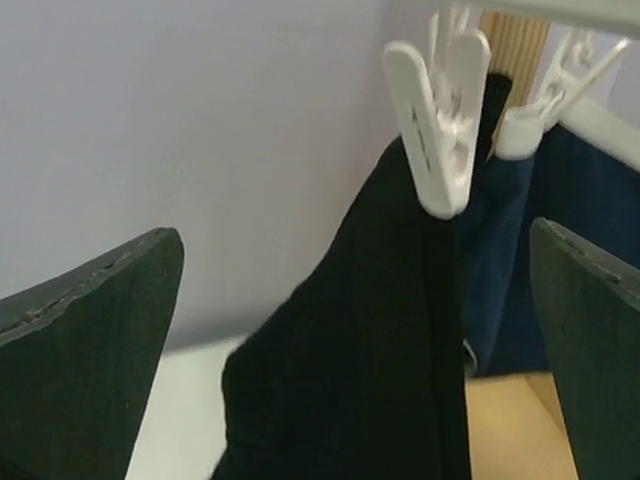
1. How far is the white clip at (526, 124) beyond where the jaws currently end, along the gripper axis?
95 mm
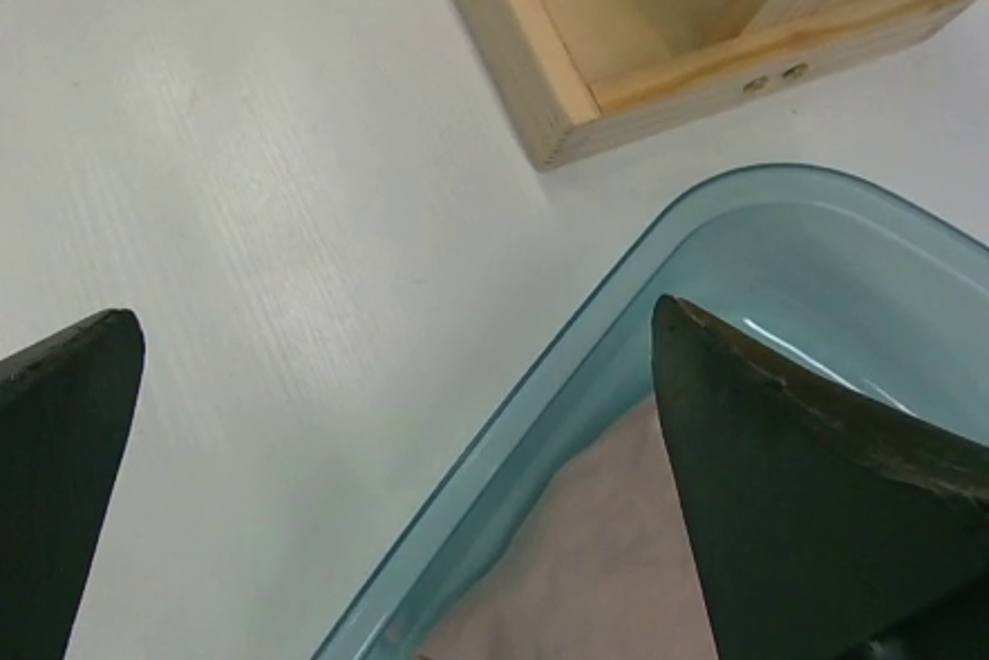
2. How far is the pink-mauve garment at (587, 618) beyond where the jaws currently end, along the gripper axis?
7 mm
